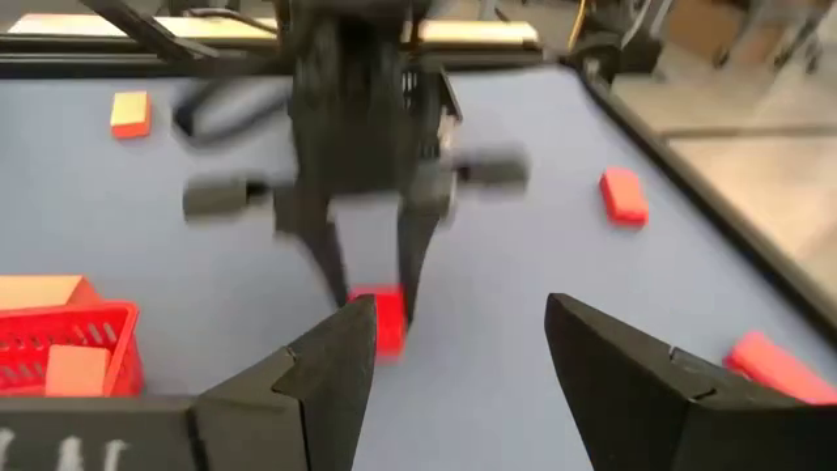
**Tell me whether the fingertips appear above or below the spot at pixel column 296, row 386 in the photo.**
The fingertips appear above the spot at pixel column 296, row 386 in the photo.

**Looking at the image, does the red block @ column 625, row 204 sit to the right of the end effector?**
yes

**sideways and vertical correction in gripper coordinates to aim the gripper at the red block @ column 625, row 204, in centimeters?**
It's 17.0 centimeters right and 4.8 centimeters down.

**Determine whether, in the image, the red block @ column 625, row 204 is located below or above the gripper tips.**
The red block @ column 625, row 204 appears above the gripper tips in the image.

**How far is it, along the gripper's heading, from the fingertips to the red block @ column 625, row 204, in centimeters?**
Looks like 26.3 centimeters.

